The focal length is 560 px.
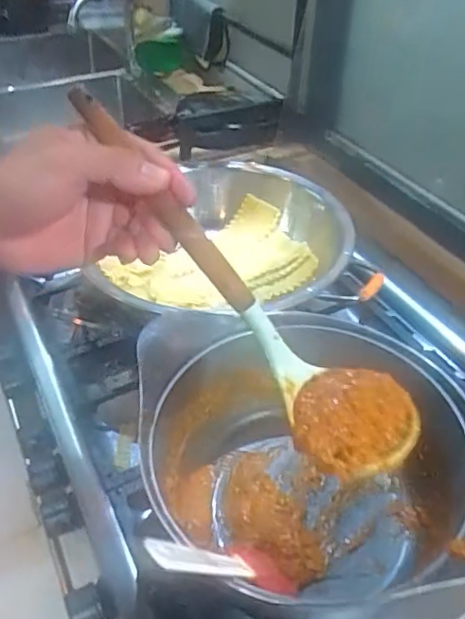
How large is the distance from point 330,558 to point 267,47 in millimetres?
952

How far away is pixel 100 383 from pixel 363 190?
560 millimetres

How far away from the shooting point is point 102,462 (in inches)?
25.86

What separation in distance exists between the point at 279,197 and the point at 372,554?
55.0 cm

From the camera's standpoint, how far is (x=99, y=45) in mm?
1798

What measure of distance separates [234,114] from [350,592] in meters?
0.903

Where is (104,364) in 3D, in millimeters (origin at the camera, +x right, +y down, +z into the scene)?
(-179, 77, 793)

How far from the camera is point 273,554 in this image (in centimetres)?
53.8

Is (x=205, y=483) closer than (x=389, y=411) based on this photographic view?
No

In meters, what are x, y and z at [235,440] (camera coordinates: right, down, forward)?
(0.003, 0.153, 0.664)

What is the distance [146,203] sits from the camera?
363 millimetres

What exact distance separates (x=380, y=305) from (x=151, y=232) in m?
0.540

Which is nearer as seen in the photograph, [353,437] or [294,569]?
[353,437]

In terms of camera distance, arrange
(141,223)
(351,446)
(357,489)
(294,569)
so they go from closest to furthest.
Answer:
(351,446), (141,223), (294,569), (357,489)

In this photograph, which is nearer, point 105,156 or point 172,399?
point 105,156

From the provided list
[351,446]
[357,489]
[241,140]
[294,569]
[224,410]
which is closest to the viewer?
[351,446]

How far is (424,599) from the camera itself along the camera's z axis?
0.543 metres

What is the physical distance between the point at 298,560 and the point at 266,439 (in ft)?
0.470

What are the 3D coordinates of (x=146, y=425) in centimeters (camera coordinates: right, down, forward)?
(-7.7, 10.3, 50.6)

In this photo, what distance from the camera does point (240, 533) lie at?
56.4 centimetres

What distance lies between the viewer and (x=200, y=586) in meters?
0.557

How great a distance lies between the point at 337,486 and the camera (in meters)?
0.594

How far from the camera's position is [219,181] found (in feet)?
3.043
